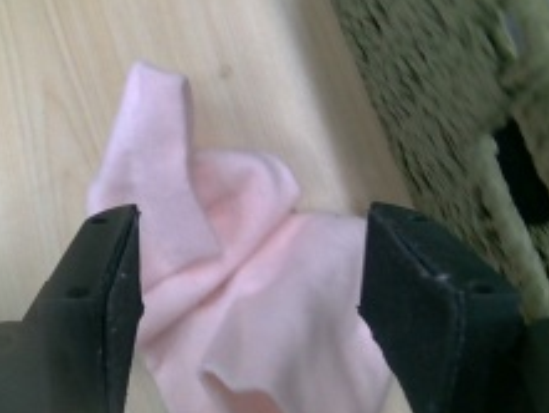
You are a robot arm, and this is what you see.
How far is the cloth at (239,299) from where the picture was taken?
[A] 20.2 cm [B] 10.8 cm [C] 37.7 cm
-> [A]
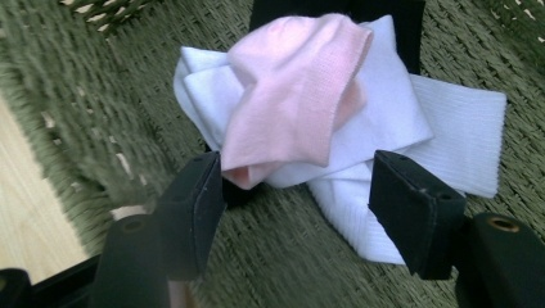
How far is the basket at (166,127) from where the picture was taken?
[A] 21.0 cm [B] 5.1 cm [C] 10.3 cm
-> [A]
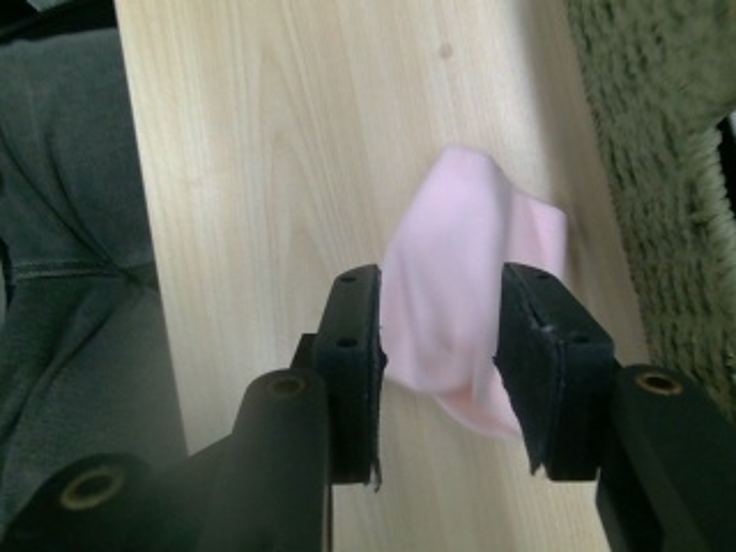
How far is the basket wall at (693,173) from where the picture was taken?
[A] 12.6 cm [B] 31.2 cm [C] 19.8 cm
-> [A]
